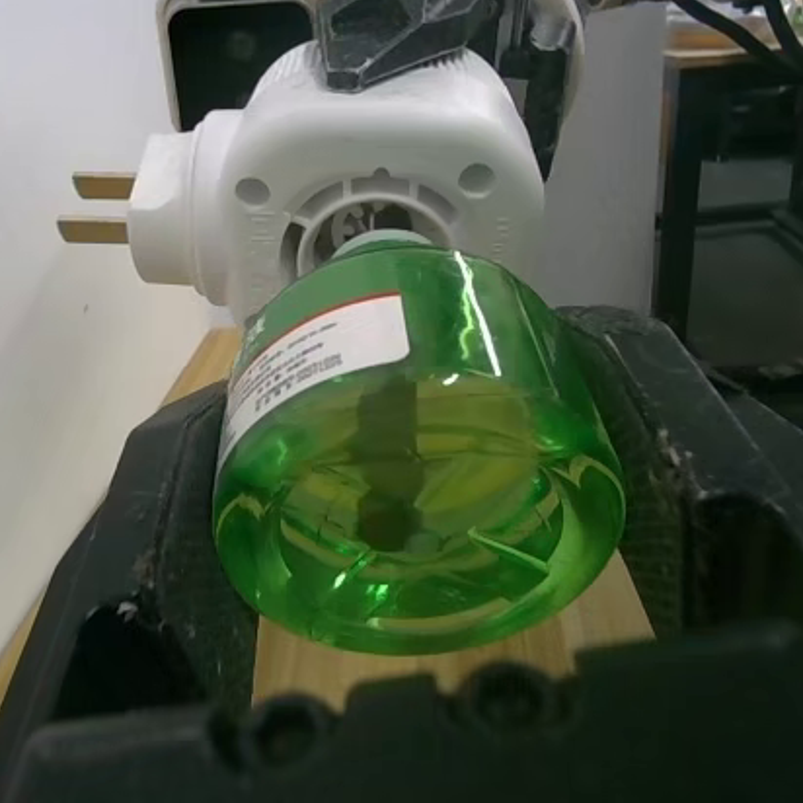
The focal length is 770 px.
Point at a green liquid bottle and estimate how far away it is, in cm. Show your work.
Pixel: (418, 499)
Endpoints: (221, 449), (611, 449)
Apparent size = 611 - 221 = 390 px
Actual size ≈ 3.8 cm
Distance from the camera = focal length * actual size / apparent size = 770 * 3.8 / 390 = 7.5 cm
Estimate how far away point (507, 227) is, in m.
0.120
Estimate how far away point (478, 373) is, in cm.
7.2
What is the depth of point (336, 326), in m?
0.078
